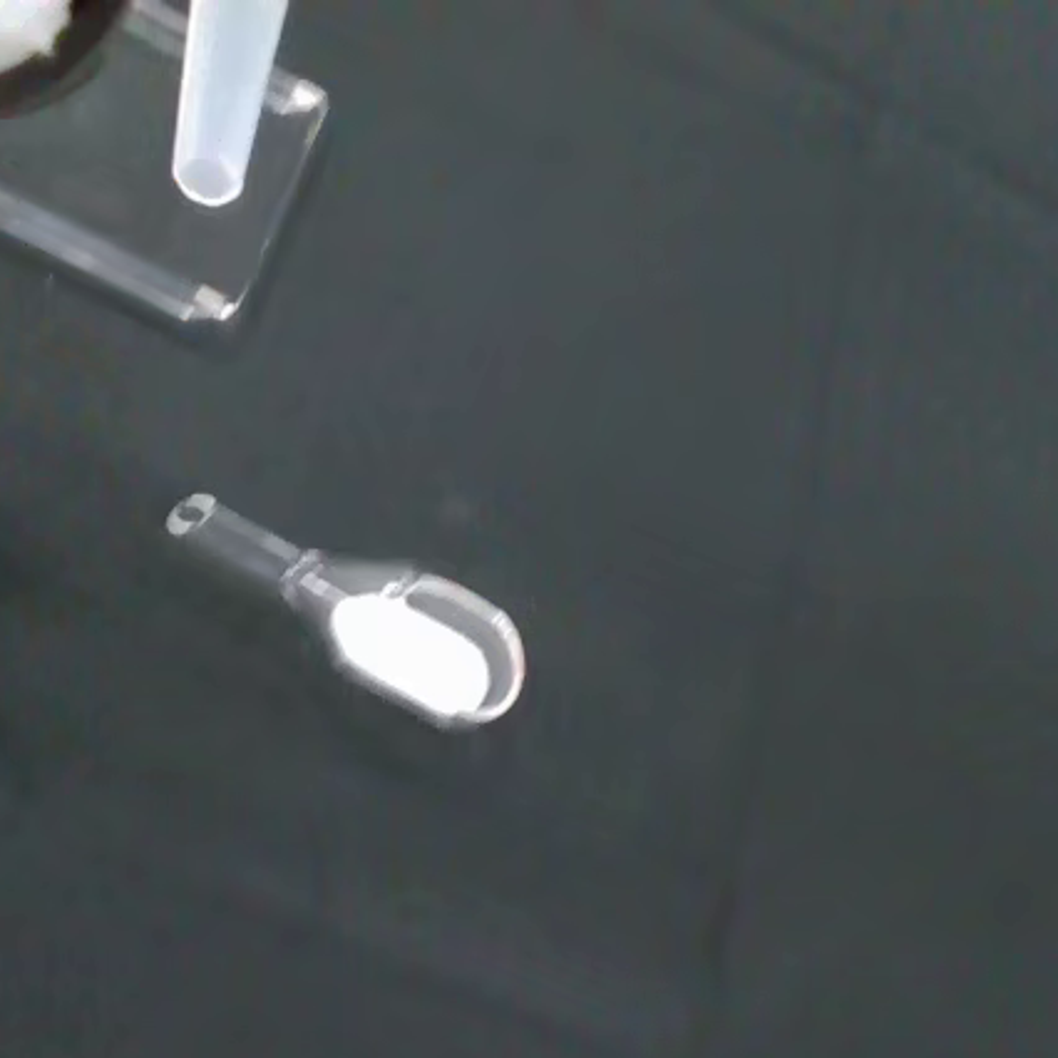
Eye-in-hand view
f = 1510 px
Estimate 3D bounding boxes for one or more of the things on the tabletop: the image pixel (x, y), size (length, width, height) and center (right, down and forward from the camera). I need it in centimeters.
- clear glass weighing funnel: [430, 646]; [10.6, 3.2, 2.2]; [-5.1, 2.4, 41.8] cm

